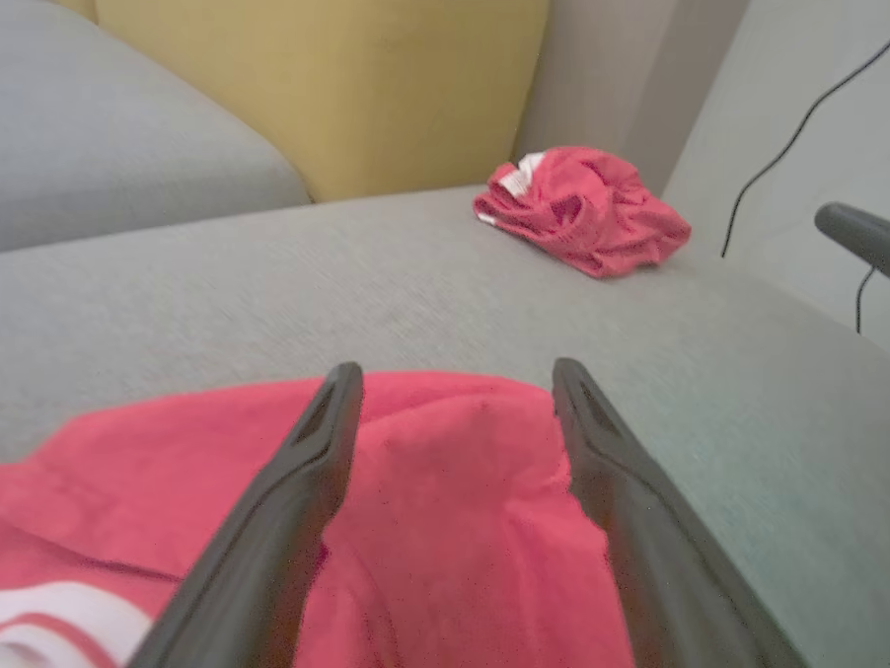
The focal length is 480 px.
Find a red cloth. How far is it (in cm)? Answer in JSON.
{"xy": [575, 202], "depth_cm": 40.3}
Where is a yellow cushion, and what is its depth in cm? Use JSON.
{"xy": [364, 54], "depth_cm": 53.8}
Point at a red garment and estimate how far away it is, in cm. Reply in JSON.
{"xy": [32, 553], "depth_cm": 12.2}
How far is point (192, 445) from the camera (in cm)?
14.0
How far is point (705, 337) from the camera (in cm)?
36.1
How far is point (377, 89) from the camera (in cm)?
55.8
